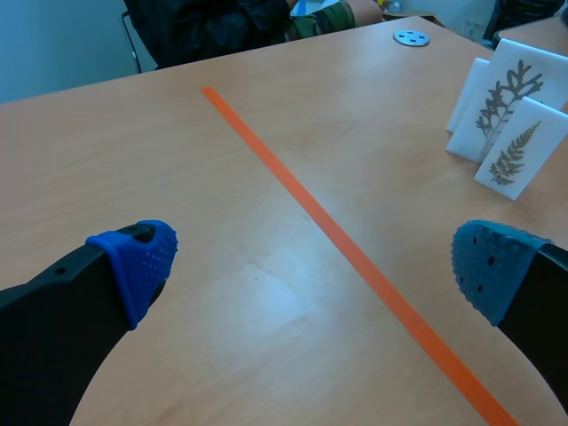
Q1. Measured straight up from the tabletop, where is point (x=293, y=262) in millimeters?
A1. Roughly 0 millimeters

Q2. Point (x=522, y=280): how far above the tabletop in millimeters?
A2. Roughly 221 millimeters

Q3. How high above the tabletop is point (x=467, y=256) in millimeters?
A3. Roughly 210 millimeters

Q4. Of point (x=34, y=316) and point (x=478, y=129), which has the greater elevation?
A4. Point (x=34, y=316)

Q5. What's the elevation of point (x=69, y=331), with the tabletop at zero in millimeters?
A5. Roughly 217 millimeters

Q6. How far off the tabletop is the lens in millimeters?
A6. Roughly 289 millimeters

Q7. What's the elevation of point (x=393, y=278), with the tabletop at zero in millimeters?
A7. Roughly 0 millimeters

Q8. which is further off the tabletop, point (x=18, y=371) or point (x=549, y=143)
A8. Point (x=18, y=371)

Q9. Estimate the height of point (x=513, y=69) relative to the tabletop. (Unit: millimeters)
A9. Roughly 113 millimeters

